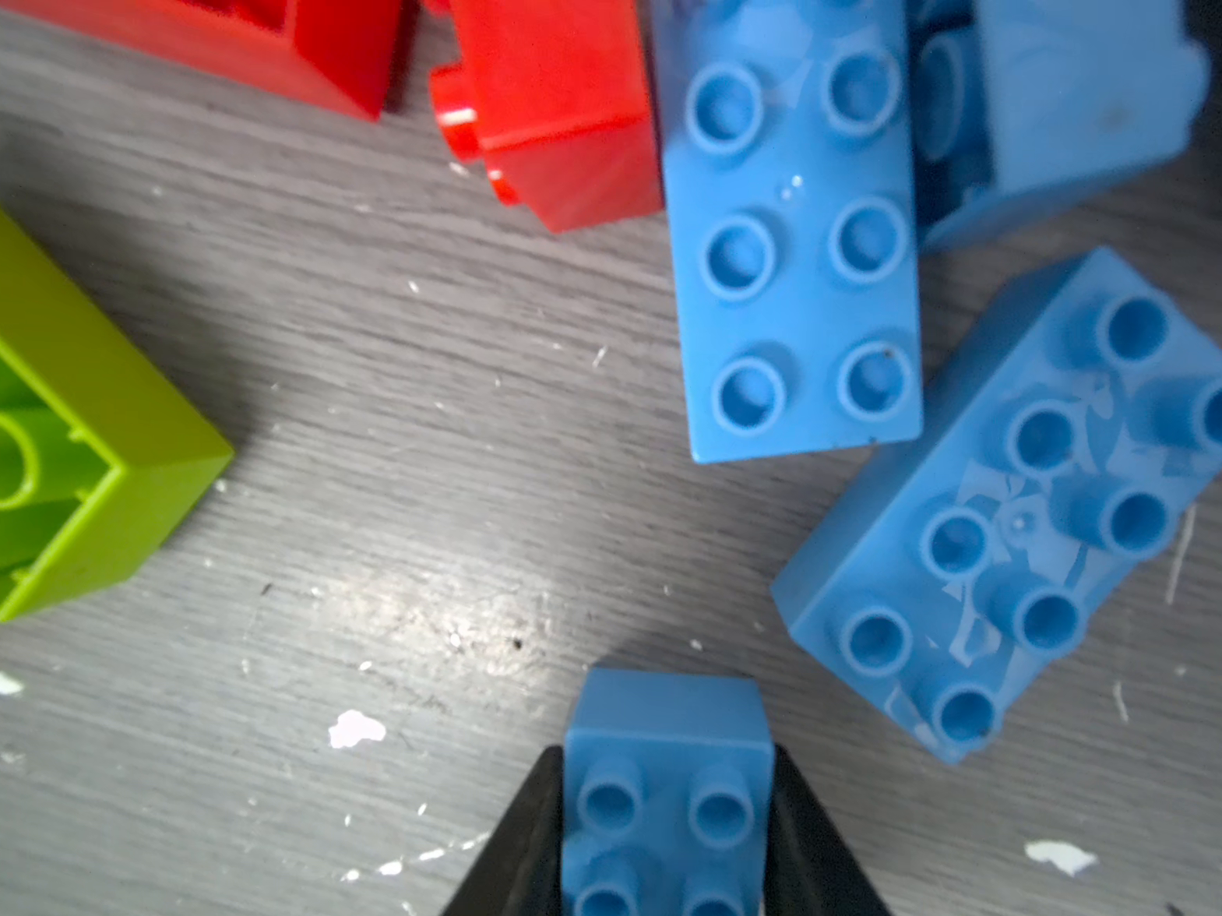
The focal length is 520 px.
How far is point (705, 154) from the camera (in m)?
0.063
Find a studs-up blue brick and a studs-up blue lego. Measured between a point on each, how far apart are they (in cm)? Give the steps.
Studs-up blue brick: at (784, 108), depth: about 6.4 cm
Studs-up blue lego: at (670, 754), depth: about 7.8 cm
Difference in the image plane: about 8.2 cm
Depth difference = 7.8 - 6.4 = 1.4 cm
Total distance = sqrt(difference in the image plane^2 + depth difference^2) = sqrt(8.2^2 + 1.4^2) = 8.3 cm
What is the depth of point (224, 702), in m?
0.101
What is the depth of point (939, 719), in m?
0.071
